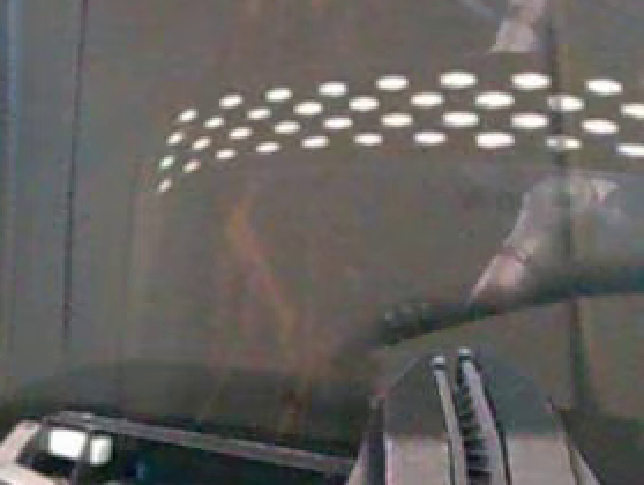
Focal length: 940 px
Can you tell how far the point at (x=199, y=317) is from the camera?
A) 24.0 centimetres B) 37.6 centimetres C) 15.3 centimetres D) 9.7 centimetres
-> B)
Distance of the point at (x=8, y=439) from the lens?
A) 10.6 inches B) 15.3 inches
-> B)
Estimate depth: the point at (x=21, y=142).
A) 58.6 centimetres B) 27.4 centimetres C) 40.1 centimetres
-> C)
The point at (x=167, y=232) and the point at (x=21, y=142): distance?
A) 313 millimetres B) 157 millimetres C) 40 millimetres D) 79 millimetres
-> D)
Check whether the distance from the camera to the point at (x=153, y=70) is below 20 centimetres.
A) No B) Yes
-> A)
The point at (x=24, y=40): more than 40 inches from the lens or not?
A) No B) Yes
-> A)
